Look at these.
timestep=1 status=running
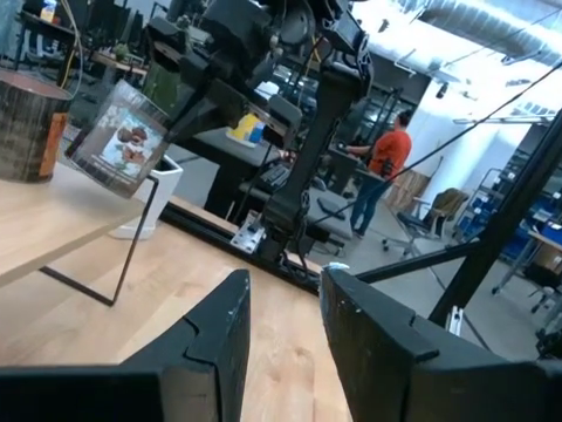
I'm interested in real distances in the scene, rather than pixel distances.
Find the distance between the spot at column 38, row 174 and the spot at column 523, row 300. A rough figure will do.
They're about 6.21 m apart.
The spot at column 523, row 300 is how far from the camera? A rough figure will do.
Roughly 5.35 m from the viewpoint.
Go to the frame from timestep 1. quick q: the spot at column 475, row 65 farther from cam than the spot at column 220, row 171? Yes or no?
Yes.
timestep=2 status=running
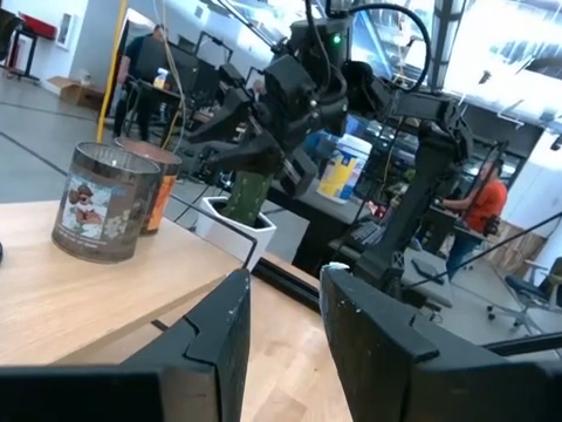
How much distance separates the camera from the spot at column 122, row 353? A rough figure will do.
About 0.44 m from the camera.
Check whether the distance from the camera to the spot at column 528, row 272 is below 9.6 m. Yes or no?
Yes.
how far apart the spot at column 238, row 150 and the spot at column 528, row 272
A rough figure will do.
That's roughly 5.63 m.
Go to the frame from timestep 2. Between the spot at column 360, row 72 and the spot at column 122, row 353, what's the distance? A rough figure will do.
approx 0.45 m
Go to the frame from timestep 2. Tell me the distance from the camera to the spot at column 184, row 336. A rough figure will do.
It's 0.07 m away.
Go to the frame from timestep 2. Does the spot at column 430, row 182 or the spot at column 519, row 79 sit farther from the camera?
Looks like the spot at column 519, row 79.
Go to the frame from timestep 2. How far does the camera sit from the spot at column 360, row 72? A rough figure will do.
Approximately 0.48 m.
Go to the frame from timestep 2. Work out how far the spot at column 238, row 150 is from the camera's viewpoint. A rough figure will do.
It's roughly 0.42 m from the lens.
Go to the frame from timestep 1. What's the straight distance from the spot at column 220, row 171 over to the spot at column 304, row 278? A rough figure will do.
Just about 0.48 m.
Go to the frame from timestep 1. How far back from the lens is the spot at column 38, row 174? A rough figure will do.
Estimated at 0.35 m.
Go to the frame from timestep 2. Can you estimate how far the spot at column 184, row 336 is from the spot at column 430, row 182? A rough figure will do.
The distance is about 0.70 m.
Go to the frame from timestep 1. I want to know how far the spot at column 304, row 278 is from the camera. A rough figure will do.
0.78 m.
